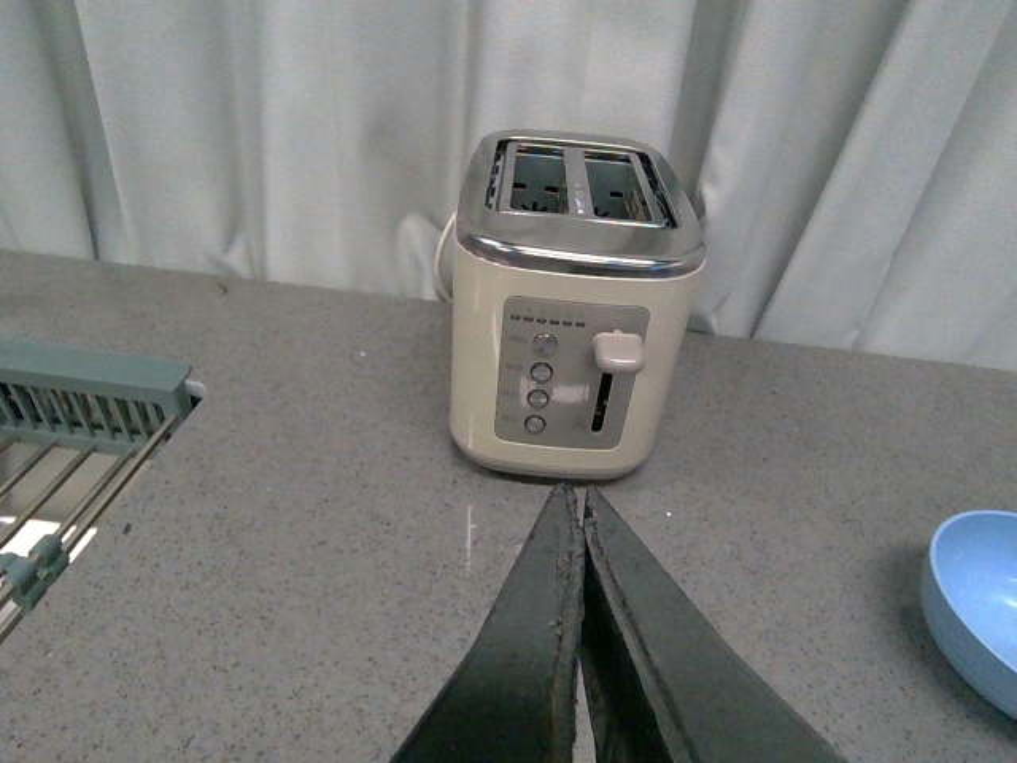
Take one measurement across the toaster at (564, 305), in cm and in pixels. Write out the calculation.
Physical span ≈ 14.2 cm
Edge pixels: (453, 293), (686, 319)
Span in pixels = sqrt((686 - 453)^2 + (319 - 293)^2) = 234 px
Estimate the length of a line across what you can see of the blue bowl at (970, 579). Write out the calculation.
Physical span ≈ 10.0 cm
Edge pixels: (969, 512), (969, 684)
Span in pixels = 684 - 512 = 172 px
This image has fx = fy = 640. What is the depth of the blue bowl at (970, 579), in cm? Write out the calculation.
Distance from the camera = focal length * physical span / span in pixels = 640 * 10.0 / 172 = 37.2 cm
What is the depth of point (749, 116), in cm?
50.1
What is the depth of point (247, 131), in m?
0.605
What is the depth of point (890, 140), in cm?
50.8
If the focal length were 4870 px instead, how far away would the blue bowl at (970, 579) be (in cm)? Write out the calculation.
Distance from the camera = focal length * physical span / span in pixels = 4870 * 10.0 / 172 = 283.1 cm
